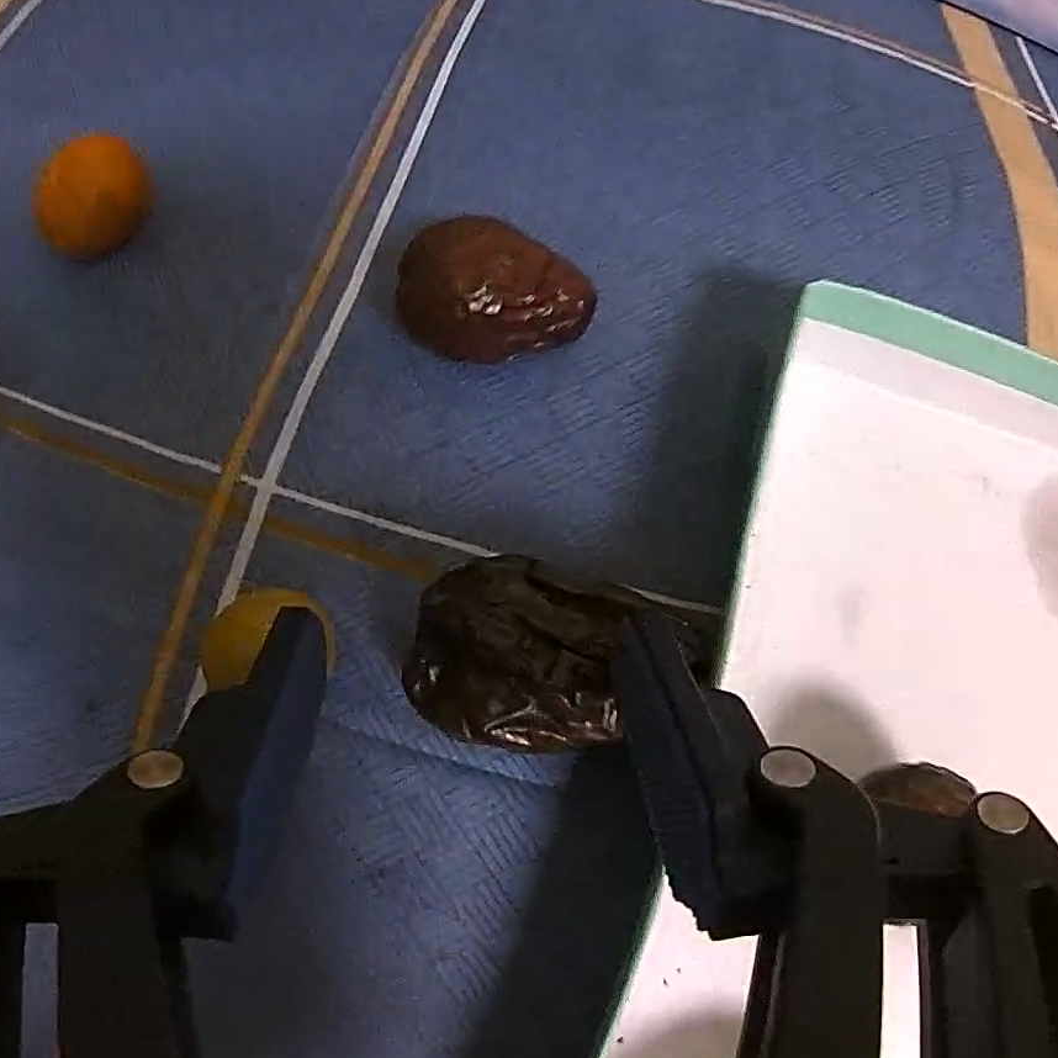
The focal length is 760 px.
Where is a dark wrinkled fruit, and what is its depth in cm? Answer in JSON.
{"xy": [481, 294], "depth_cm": 16.0}
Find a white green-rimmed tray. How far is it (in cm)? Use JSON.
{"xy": [1003, 572], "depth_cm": 15.0}
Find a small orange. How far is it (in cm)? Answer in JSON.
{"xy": [91, 194], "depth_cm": 18.0}
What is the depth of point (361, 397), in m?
0.176
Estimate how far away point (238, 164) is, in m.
0.208
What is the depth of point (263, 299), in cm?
18.8
